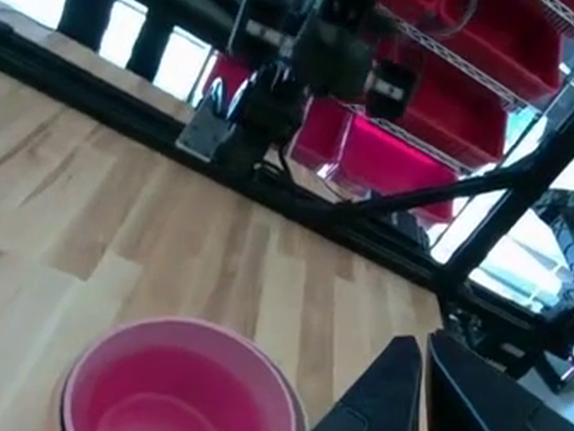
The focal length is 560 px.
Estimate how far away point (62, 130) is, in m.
0.65
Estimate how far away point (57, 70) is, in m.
0.71
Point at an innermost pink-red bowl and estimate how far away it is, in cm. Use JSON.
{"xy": [178, 402], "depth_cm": 41.8}
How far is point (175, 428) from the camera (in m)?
0.41
